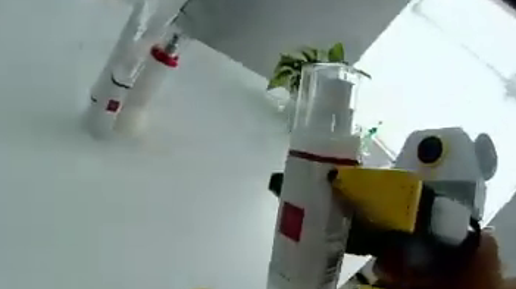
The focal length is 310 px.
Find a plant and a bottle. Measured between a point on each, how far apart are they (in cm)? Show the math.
Plant: pixel (287, 74), depth ≈ 122.4 cm
Bottle: pixel (310, 238), depth ≈ 12.7 cm
Difference in the image plane ≈ 34.8 cm
Depth difference = 122.4 - 12.7 = 109.7 cm
Distance = √(difference in the image plane² + depth difference²) = √(34.8² + 109.7²) = 115.1 cm
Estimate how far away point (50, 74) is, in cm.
36.0
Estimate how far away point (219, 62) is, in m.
1.278
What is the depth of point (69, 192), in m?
0.255
